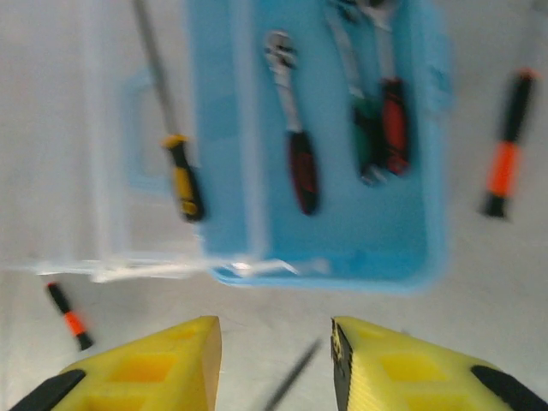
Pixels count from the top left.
Operator: If the gripper's shell got scuffed by the black-yellow screwdriver at (185, 183), which side, left or right in the camera's view, would the scuff most likely be on?
Robot: left
Operator: When the red-and-black handle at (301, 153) is pulled away from the black-and-orange screwdriver at (505, 166), which side of the red-and-black handle goes last, right or left?
Robot: right
Operator: If you sort the black-and-orange screwdriver at (505, 166) and the red-and-black handle by x ascending, which is at index 0, the black-and-orange screwdriver at (505, 166) or the red-and-black handle?
Robot: the red-and-black handle
Operator: Coming at the black-yellow screwdriver at (185, 183) from the side nearest the gripper: is that from the right or left in the image?
Robot: right
